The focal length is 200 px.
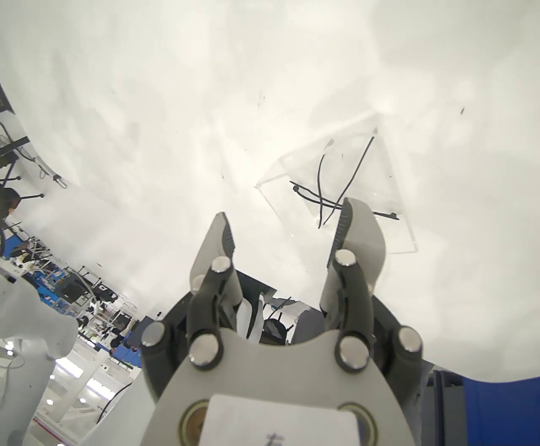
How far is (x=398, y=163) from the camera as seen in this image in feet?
0.488

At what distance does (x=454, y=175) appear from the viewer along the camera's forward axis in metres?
0.140

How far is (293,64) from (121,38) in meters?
0.158

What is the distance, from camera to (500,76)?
3.90 inches

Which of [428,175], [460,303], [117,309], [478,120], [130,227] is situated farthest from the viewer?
[117,309]

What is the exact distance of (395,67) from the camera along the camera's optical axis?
114 millimetres

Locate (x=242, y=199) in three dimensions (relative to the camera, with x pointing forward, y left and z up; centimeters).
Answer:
(23.1, 4.2, 1.7)

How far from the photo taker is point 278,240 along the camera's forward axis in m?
0.256

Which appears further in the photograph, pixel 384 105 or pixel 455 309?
pixel 455 309

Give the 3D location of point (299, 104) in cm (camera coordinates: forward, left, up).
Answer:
(14.5, -1.4, 8.0)

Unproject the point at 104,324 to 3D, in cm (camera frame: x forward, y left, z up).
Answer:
(346.2, 333.3, -208.8)

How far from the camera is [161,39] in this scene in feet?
0.477

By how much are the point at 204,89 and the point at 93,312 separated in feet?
16.473

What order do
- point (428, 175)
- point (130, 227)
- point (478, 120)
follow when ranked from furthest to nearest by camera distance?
point (130, 227), point (428, 175), point (478, 120)

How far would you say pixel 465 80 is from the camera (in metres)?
0.107

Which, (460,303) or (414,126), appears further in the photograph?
(460,303)

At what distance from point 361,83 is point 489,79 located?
67 mm

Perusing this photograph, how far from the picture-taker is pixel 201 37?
0.448 feet

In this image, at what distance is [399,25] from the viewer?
0.102 metres

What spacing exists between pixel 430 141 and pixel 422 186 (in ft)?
0.114

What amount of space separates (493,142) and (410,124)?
0.051 meters

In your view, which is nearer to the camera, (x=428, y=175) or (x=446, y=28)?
(x=446, y=28)

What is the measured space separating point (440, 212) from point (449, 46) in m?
0.113
